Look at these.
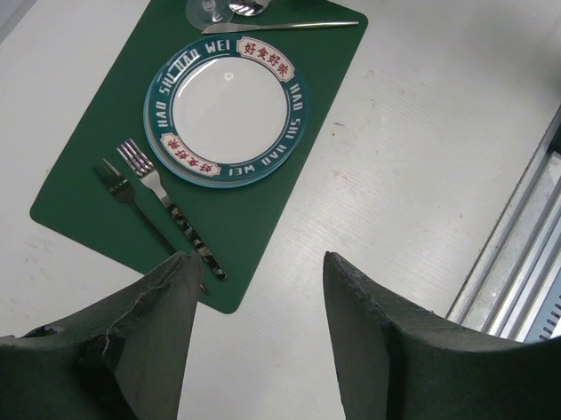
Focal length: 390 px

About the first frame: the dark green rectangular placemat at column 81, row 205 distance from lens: 0.477m
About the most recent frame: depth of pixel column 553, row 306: 0.472m
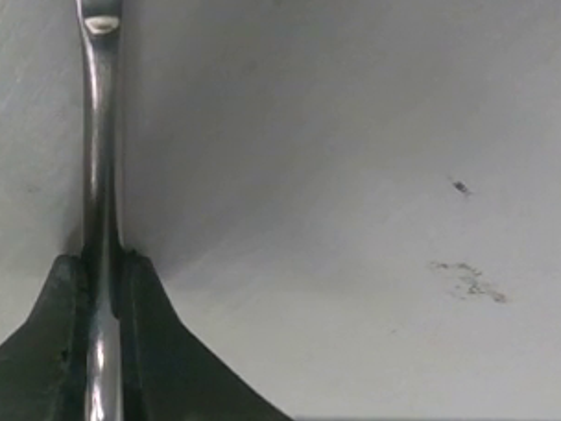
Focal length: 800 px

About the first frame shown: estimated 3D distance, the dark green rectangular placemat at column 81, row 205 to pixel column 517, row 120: 0.588m
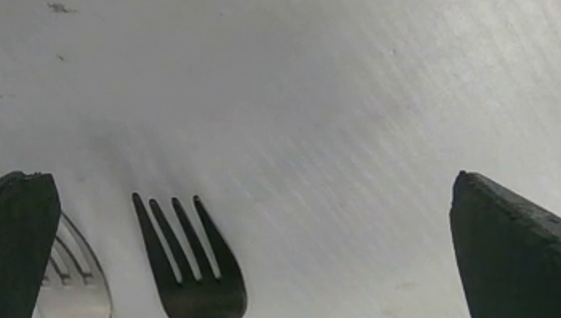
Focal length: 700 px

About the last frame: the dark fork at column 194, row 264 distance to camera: 0.211m
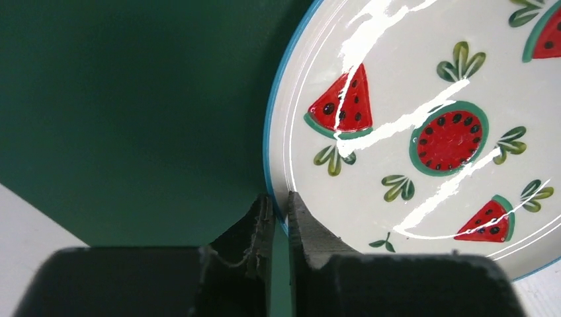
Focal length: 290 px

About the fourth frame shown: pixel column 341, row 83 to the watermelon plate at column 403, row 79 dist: 0.029m
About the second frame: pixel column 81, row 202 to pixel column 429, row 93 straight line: 0.059m
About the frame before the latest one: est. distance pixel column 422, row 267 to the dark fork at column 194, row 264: 0.069m
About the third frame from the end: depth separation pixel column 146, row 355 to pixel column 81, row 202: 0.042m
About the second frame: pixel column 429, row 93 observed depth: 0.122m
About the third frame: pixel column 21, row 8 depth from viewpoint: 0.178m
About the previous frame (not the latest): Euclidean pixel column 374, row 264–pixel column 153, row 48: 0.093m
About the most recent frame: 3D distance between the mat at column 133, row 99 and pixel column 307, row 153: 0.089m
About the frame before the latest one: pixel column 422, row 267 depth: 0.215m
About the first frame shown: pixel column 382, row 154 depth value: 0.504m
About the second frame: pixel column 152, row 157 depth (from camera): 0.130m
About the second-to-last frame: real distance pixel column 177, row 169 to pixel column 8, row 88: 0.052m
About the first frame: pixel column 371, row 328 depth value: 0.083m
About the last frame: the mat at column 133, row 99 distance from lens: 0.139m
